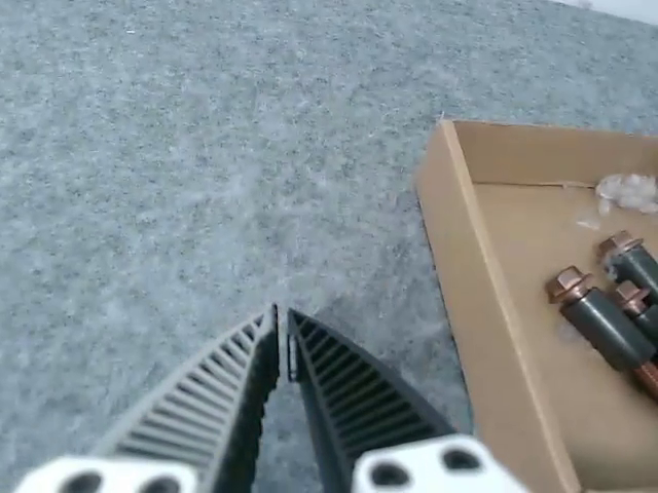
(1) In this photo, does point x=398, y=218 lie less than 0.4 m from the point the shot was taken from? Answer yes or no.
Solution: Yes
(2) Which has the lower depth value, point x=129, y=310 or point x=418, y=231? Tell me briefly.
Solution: In the comparison between point x=129, y=310 and point x=418, y=231, the closer to the camera is point x=129, y=310.
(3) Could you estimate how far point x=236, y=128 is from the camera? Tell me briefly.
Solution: The estimated depth of point x=236, y=128 from the camera is 0.244 m.
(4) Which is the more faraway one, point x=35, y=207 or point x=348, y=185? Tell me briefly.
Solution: Comparing point x=35, y=207 with point x=348, y=185, the object at greater depth is point x=348, y=185.
